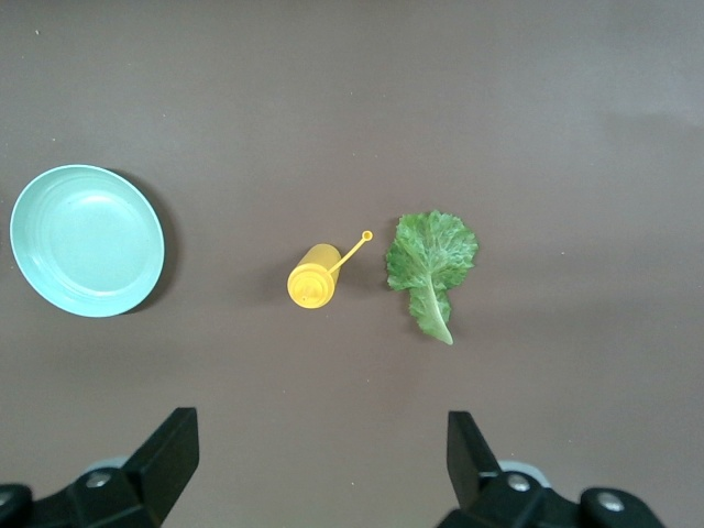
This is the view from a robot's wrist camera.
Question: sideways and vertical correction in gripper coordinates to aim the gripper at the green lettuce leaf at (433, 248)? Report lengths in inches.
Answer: right: 4.6, up: 1.5

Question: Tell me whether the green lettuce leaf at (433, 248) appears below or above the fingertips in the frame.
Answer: above

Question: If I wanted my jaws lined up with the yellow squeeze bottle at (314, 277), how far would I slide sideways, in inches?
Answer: left: 1.0

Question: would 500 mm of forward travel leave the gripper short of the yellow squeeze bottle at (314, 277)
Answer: no

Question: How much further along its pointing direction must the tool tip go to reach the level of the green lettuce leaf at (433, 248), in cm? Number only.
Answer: 38.8

